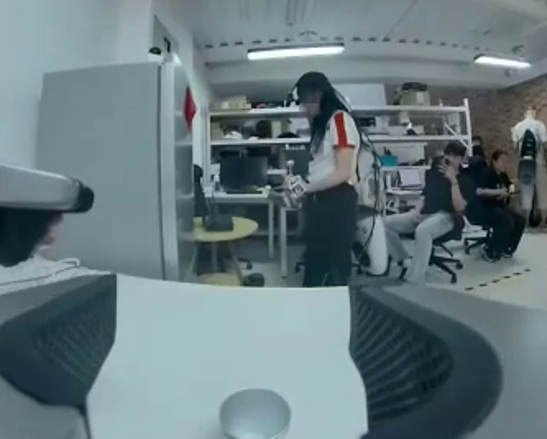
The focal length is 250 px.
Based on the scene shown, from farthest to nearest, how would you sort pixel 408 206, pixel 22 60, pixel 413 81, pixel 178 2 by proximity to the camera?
pixel 413 81
pixel 408 206
pixel 178 2
pixel 22 60

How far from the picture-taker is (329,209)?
4.203ft

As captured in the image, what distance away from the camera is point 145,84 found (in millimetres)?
668

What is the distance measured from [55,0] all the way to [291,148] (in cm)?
262.3

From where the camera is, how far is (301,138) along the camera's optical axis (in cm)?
316.2

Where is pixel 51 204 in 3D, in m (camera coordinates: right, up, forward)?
(-0.161, 0.002, 0.140)

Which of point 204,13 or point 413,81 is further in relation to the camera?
point 413,81

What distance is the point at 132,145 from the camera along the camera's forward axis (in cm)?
70.7

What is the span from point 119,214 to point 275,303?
0.58 m

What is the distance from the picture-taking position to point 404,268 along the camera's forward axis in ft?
8.10

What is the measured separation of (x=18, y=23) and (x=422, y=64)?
4852 millimetres

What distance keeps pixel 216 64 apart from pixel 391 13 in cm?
262.8

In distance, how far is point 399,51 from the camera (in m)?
3.02

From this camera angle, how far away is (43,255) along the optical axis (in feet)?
2.43

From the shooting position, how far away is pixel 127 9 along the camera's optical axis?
1.05 m

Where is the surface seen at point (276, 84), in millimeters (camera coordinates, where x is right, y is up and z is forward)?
(108, 2179, 3653)

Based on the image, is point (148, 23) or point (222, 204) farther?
point (222, 204)

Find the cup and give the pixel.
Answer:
[255,426]
